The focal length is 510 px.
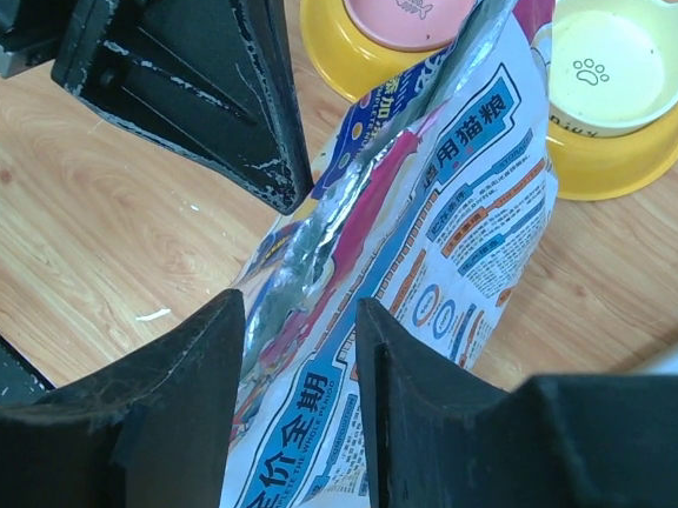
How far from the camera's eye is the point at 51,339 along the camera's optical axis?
462mm

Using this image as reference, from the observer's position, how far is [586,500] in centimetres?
3.0

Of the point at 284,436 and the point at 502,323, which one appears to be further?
the point at 502,323

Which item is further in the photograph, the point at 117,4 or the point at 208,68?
the point at 208,68

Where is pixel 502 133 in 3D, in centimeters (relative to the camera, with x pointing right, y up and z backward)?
(7.0, 5.2, -22.0)

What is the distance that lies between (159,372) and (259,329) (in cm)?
6.8

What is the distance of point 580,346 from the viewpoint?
1.450 feet

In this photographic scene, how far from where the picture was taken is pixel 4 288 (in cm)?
46.8

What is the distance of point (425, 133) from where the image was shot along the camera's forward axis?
0.166 metres

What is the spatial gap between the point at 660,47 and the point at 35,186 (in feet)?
1.898

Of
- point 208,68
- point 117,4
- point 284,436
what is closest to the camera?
point 117,4

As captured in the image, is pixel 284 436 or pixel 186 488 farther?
pixel 284 436

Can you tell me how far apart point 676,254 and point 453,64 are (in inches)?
15.13

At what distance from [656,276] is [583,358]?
0.311ft

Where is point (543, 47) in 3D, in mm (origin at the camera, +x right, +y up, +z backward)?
(87, 88, -217)

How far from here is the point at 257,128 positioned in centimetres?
16.1

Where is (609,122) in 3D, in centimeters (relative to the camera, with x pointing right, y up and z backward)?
(21.2, 10.3, -40.2)

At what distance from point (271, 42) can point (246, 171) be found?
4.4 cm

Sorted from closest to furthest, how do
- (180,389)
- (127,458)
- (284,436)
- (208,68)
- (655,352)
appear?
1. (127,458)
2. (180,389)
3. (208,68)
4. (284,436)
5. (655,352)

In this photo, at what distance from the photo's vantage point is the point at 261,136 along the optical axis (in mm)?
163

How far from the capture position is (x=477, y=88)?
0.641 ft

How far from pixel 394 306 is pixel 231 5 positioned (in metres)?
0.139

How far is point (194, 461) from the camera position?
0.095m
